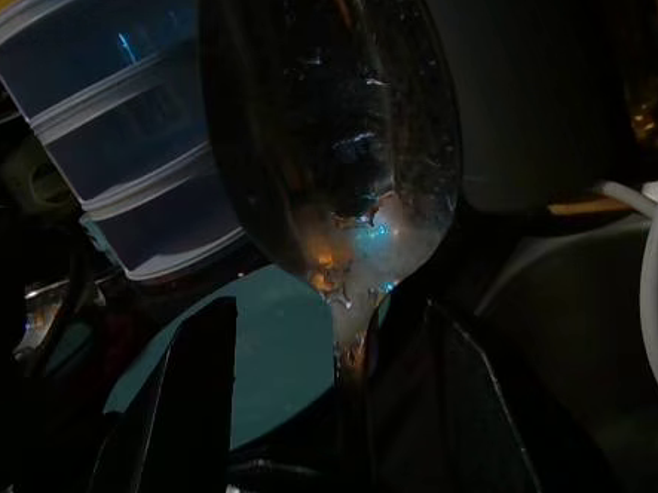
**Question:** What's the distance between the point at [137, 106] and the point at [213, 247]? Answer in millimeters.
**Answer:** approx 162 millimeters

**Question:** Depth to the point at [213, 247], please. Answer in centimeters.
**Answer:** Around 61.5 centimeters.

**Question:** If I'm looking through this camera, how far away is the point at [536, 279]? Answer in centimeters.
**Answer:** Somewhere near 43.0 centimeters.

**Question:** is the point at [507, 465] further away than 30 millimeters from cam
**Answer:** yes

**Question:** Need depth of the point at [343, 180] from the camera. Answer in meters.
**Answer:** It's about 0.125 meters away.

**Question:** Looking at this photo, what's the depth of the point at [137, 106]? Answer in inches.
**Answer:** I'd say 23.1 inches.

